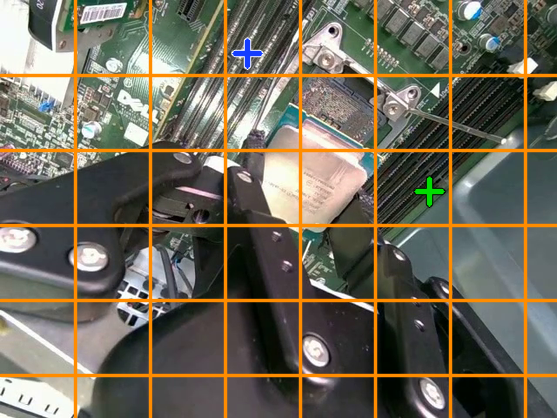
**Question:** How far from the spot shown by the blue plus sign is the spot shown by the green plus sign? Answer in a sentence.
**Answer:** The distance of the spot shown by the green plus sign from the spot shown by the blue plus sign is about 13.7 centimeters.

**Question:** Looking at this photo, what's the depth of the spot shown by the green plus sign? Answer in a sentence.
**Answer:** The distance from the camera to the spot shown by the green plus sign is 21.8 centimeters.

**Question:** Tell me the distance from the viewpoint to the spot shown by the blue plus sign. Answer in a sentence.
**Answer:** The estimated depth of the spot shown by the blue plus sign from the camera is 18.5 centimeters.

